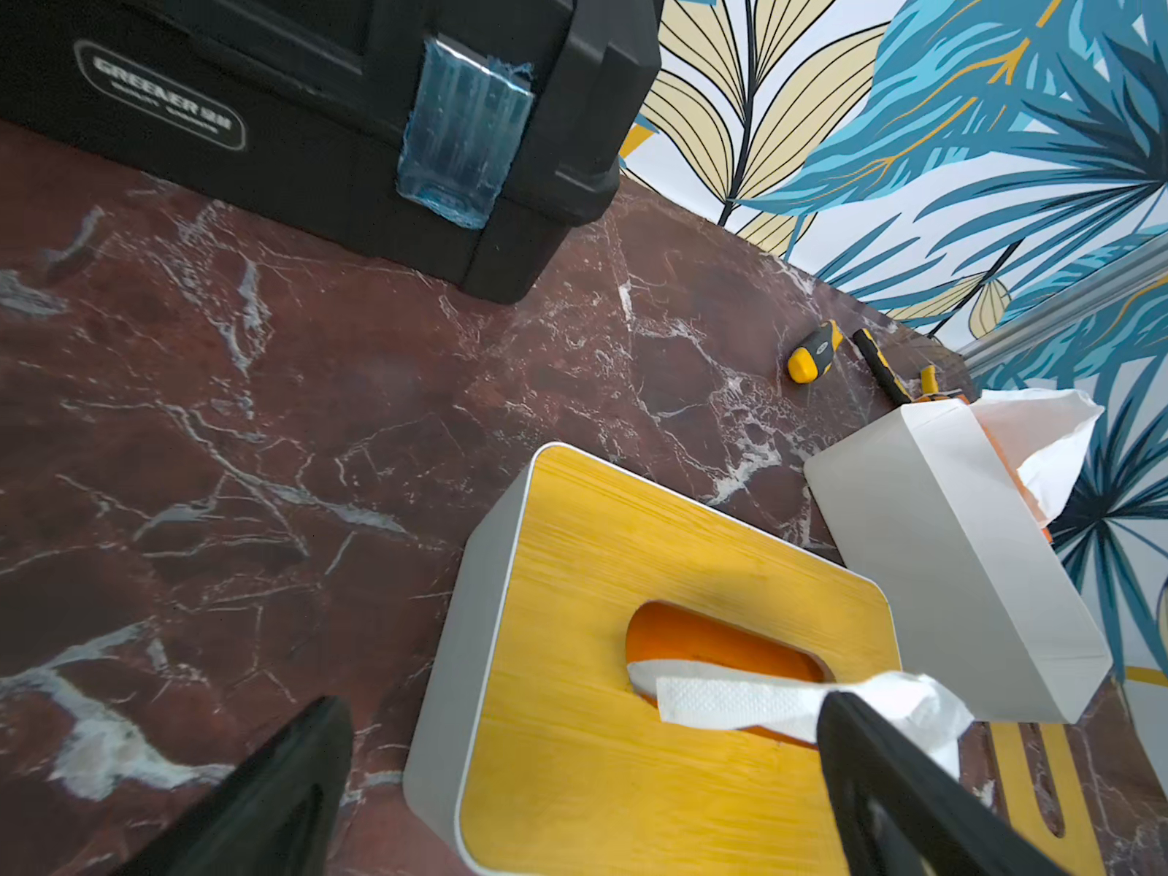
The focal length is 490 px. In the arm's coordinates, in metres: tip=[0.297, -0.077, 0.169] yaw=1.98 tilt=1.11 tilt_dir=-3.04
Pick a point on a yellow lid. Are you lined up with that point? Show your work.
Yellow lid: pixel (801, 360)
Where the gripper would land if it went straight down: (471, 728)
Error right in the picture ≈ 0.316 m
Error up in the picture ≈ 0.298 m
Picture right, in the arm's axes = (cos(yaw), sin(yaw)) = (cos(1.98), sin(1.98)) = (-0.398, 0.917)
Picture up, in the arm's axes = (-sin(yaw), cos(yaw)) = (-0.917, -0.398)
Move = error right × picture right + error up × picture up = 0.316 × (-0.398, 0.917) + 0.298 × (-0.917, -0.398) = (-0.399, 0.171) m
Goal = tip + move = (0.297, -0.077) + (-0.399, 0.171) = (-0.102, 0.094) m
Distance to move = √((-0.399)² + 0.171²) = 0.434 m
Lined up (within 0.02 m)? 0.434 ≥ 0.02, so no
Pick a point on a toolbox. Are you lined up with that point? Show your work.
Toolbox: pixel (260, 101)
Where the gripper would land if it went straight down: (471, 728)
Error right in the picture ≈ -0.119 m
Error up in the picture ≈ 0.227 m
Picture right, in the arm's axes = (cos(yaw), sin(yaw)) = (cos(1.98), sin(1.98)) = (-0.398, 0.917)
Picture up, in the arm's axes = (-sin(yaw), cos(yaw)) = (-0.917, -0.398)
Move = error right × picture right + error up × picture up = -0.119 × (-0.398, 0.917) + 0.227 × (-0.917, -0.398) = (-0.161, -0.199) m
Goal = tip + move = (0.297, -0.077) + (-0.161, -0.199) = (0.136, -0.276) m
Distance to move = √((-0.161)² + (-0.199)²) = 0.256 m
Lined up (within 0.02 m)? 0.256 ≥ 0.02, so no
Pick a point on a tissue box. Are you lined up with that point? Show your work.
Tissue box: pixel (932, 527)
Where the gripper would land if it went straight down: (471, 728)
Error right in the picture ≈ 0.329 m
Error up in the picture ≈ 0.122 m
Picture right, in the arm's axes = (cos(yaw), sin(yaw)) = (cos(1.98), sin(1.98)) = (-0.398, 0.917)
Picture up, in the arm's axes = (-sin(yaw), cos(yaw)) = (-0.917, -0.398)
Move = error right × picture right + error up × picture up = 0.329 × (-0.398, 0.917) + 0.122 × (-0.917, -0.398) = (-0.243, 0.253) m
Goal = tip + move = (0.297, -0.077) + (-0.243, 0.253) = (0.054, 0.176) m
Distance to move = √((-0.243)² + 0.253²) = 0.351 m
Lined up (within 0.02 m)? 0.351 ≥ 0.02, so no
